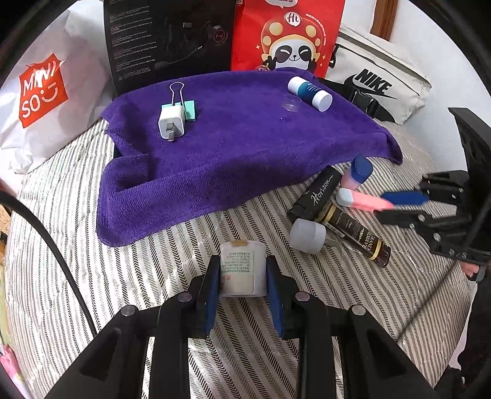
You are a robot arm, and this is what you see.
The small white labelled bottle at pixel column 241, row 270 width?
Roughly 2.5 centimeters.
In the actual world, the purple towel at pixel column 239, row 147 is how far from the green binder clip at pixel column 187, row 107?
Close to 8.9 centimeters.
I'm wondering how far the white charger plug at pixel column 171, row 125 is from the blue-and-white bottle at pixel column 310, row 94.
About 21.7 centimeters, straight-line.
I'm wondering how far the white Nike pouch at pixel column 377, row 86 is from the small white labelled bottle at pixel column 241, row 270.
Looks like 49.2 centimeters.
